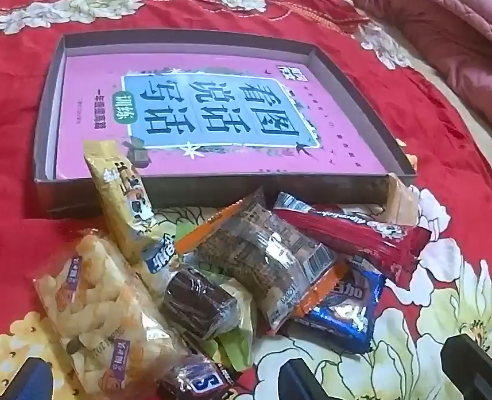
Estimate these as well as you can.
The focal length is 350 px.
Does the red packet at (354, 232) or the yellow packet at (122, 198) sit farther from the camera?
the red packet
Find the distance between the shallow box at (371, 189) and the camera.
286 mm
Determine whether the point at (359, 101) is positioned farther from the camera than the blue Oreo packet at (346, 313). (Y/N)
Y
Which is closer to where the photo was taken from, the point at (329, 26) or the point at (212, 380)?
the point at (212, 380)
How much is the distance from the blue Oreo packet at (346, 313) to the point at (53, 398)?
171 mm
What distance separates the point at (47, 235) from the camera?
192 mm
